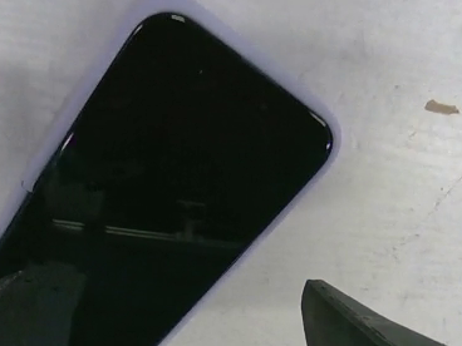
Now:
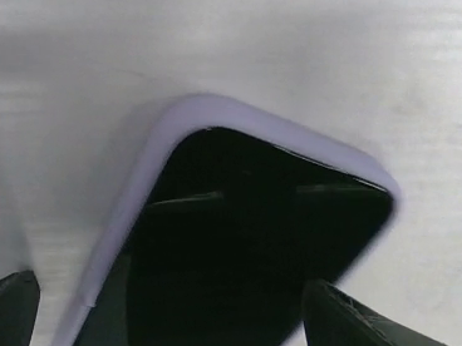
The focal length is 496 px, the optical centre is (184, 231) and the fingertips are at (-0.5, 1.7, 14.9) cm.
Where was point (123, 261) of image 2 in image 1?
[64, 152]
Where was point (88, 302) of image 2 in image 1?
[27, 186]
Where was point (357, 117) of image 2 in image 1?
[308, 54]
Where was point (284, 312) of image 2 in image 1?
[218, 250]
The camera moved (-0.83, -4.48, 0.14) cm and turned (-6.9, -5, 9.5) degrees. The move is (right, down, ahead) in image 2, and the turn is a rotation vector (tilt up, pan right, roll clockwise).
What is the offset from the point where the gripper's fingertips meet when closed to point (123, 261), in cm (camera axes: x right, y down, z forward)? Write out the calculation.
Match in image 1: (64, 152)
Lens distortion: small
With the camera's turn undone = (64, 152) rotated by (6.9, 5, -9.5) degrees = (90, 109)
Parallax in y = 109 - 261 = -152 px
Pixels from centre = 109 - 231 = -122 px
Depth = (focal length * move down - pixels from centre * move ahead) / parallax = (496 * (-4.48) - (-122) * 0.14) / (-152) = (-2222.08 - (-17.08)) / (-152) = -2205 / (-152) = 14.5 cm
Right of the camera = (x - centre x) * depth / focal length = (123 - 184) * 14.5 / 496 = -1.8 cm
Down from the camera = (y - centre y) * depth / focal length = (261 - 231) * 14.5 / 496 = 0.9 cm
Offset = (right, down, depth) - fingertips = (-1.8, 0.9, 14.5) - (-0.5, 1.7, 14.9) = (-1.3, -0.8, -0.4) cm
Would closing now pinch that exact spot? yes
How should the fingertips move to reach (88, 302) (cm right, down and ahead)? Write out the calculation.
Match in image 1: (27, 186)
Lens distortion: small
With the camera's turn undone = (27, 186) rotated by (6.9, 5, -9.5) degrees = (61, 150)
Parallax in y = 150 - 302 = -152 px
Pixels from centre = 150 - 231 = -81 px
Depth = (focal length * move down - pixels from centre * move ahead) / parallax = (496 * (-4.48) - (-81) * 0.14) / (-152) = (-2222.08 - (-11.34)) / (-152) = -2210.74 / (-152) = 14.5 cm
Right of the camera = (x - centre x) * depth / focal length = (88 - 184) * 14.5 / 496 = -2.8 cm
Down from the camera = (y - centre y) * depth / focal length = (302 - 231) * 14.5 / 496 = 2.1 cm
Offset = (right, down, depth) - fingertips = (-2.8, 2.1, 14.5) - (-0.5, 1.7, 14.9) = (-2.3, 0.4, -0.4) cm
Would closing now pinch that exact spot? maybe
